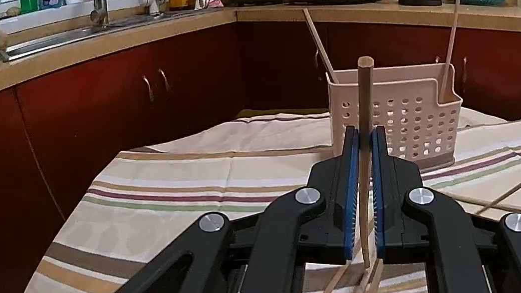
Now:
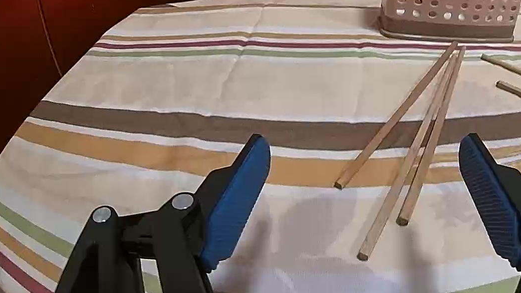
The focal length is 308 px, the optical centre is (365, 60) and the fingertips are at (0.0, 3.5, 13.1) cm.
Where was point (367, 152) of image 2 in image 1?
out of view
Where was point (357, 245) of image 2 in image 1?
out of view
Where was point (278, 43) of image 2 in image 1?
[249, 198]
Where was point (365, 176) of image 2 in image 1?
out of view
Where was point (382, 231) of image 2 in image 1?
out of view
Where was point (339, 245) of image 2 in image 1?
out of view
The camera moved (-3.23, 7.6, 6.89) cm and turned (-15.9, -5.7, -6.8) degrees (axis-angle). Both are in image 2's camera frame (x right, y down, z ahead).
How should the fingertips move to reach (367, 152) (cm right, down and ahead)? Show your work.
In image 1: out of view, so can't triangulate
Estimated depth: about 20.4 cm
Right of the camera: about 0.2 cm
Down from the camera: about 6.4 cm
Offset = (right, down, depth) - fingertips = (0.2, 6.4, 20.4) - (0.0, 3.5, 13.1) = (0.2, 2.9, 7.3) cm
Would closing now pinch that exact spot? no
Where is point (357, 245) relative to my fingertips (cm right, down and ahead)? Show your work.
In image 1: out of view, so can't triangulate
Estimated depth: about 14.5 cm
Right of the camera: about -0.4 cm
Down from the camera: about 10.0 cm
Offset = (right, down, depth) - fingertips = (-0.4, 10.0, 14.5) - (0.0, 3.5, 13.1) = (-0.4, 6.5, 1.4) cm
Would closing now pinch that exact spot? no
